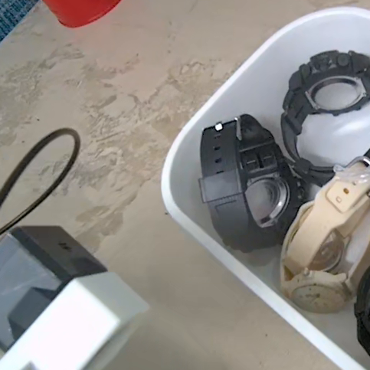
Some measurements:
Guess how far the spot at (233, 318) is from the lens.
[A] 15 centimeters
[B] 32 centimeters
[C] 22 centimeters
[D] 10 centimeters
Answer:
[B] 32 centimeters
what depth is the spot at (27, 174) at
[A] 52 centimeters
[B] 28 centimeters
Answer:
[A] 52 centimeters
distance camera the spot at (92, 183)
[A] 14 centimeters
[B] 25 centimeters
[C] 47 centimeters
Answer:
[C] 47 centimeters
